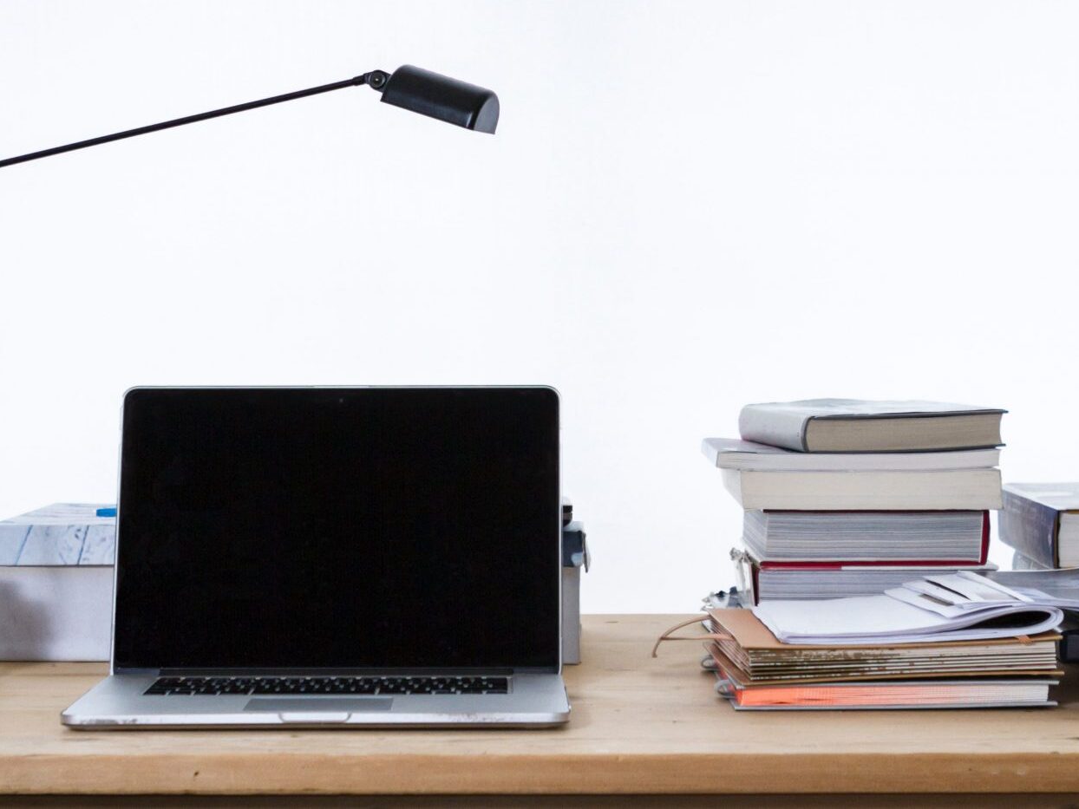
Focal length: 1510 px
the open laptop seen at (336,561), width approx. 360 millimeters
How long does the laptop keyboard measure from end to end? approx. 276 millimeters
Need depth of the laptop keyboard from the camera. approx. 1159 millimeters
